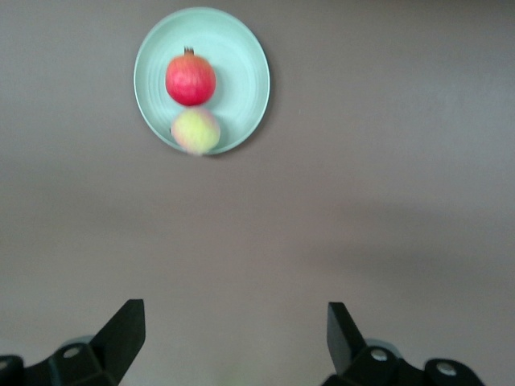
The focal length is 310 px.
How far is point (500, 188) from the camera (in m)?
0.529
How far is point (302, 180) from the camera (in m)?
0.555
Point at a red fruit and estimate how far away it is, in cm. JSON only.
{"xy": [190, 80], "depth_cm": 47.6}
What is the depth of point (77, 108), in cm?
56.2
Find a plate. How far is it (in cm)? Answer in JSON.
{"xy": [219, 38], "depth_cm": 51.6}
